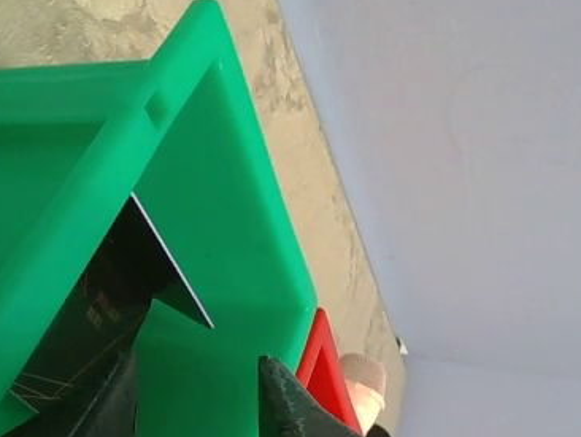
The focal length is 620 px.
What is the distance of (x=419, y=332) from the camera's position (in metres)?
0.804

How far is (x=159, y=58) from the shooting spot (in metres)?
0.125

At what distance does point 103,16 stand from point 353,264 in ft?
1.199

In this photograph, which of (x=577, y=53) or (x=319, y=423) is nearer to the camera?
(x=319, y=423)

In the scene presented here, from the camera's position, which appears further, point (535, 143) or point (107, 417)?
point (535, 143)

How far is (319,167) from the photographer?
453 mm

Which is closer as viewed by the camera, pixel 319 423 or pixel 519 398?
pixel 319 423

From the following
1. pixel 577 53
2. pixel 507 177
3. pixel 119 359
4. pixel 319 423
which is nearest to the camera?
pixel 319 423

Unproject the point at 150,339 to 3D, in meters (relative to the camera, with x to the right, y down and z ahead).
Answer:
(-0.049, 0.042, 0.209)

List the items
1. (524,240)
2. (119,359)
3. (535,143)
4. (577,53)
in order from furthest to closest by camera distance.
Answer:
1. (524,240)
2. (535,143)
3. (577,53)
4. (119,359)

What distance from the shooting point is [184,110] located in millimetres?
144

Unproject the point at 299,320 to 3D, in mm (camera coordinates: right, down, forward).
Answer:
(3, 34, 207)

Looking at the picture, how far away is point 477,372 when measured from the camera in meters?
0.843

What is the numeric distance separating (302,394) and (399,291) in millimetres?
618

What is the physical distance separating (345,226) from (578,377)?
0.461 m

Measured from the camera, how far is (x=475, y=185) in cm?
52.4

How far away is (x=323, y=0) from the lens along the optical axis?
1.325 ft

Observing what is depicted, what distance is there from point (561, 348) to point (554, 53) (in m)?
0.452

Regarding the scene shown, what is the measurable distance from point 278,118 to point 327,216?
0.120 m

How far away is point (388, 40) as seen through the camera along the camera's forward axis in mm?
421

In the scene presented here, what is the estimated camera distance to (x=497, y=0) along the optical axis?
378mm

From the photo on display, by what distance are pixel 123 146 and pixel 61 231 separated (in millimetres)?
22

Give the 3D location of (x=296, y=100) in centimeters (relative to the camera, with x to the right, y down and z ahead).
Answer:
(0.3, -7.4, 40.1)
